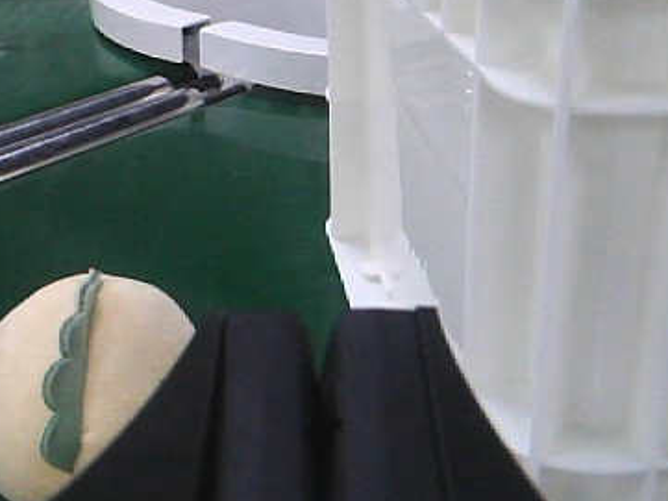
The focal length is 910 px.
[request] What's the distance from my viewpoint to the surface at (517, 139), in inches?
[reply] Approximately 7.7 inches.
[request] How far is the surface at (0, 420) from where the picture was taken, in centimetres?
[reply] 29.4 centimetres or so.
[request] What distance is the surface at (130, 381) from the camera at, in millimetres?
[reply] About 298 millimetres.
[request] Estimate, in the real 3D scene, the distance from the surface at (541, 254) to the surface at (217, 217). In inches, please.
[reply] Roughly 13.0 inches in a straight line.
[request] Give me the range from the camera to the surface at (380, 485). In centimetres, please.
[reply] Around 8.5 centimetres.
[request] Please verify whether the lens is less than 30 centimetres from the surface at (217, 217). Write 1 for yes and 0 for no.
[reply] 0
